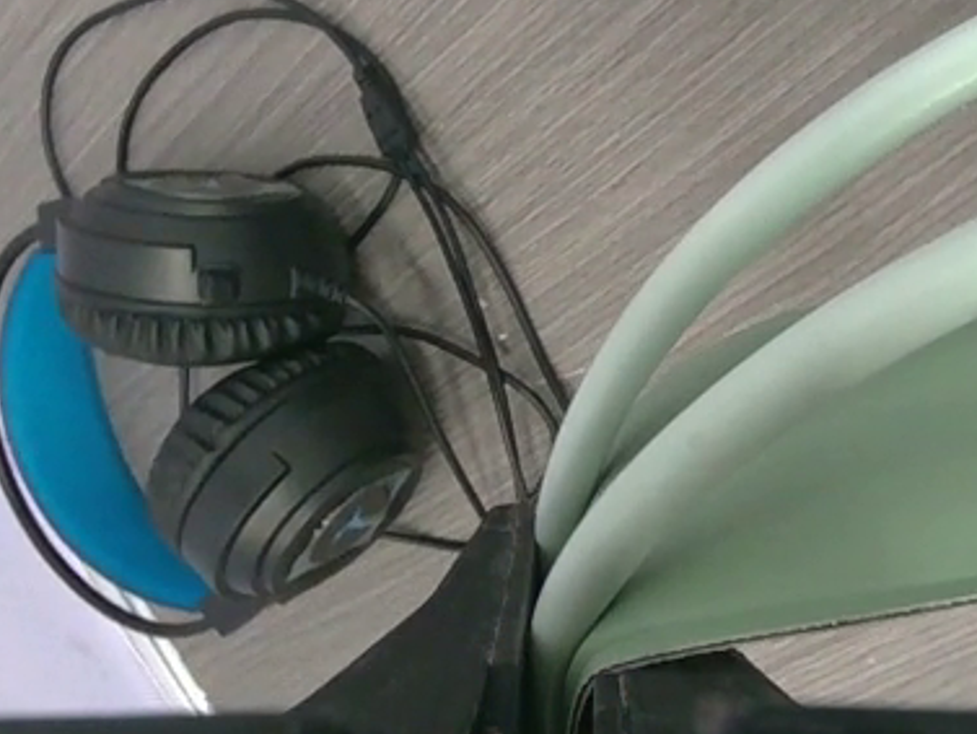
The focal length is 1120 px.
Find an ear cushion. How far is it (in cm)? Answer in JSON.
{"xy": [138, 335], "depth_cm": 36.2}
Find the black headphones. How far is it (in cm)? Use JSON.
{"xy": [177, 271], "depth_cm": 35.6}
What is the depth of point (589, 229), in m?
0.395
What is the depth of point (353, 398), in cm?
38.1
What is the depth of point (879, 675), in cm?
39.4
